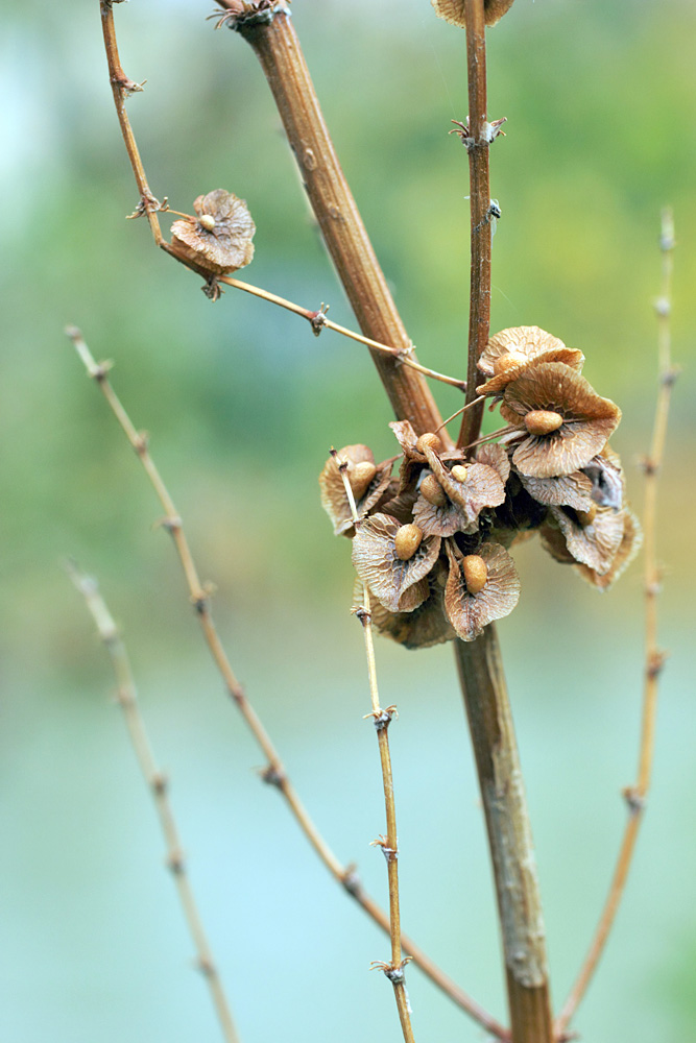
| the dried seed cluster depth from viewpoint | 14 cm. |
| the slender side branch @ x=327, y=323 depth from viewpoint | 15 cm. |
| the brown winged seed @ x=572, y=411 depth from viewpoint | 14 cm. |
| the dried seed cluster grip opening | 4 cm. |
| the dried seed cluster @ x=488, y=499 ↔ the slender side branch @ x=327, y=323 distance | 3 cm. |
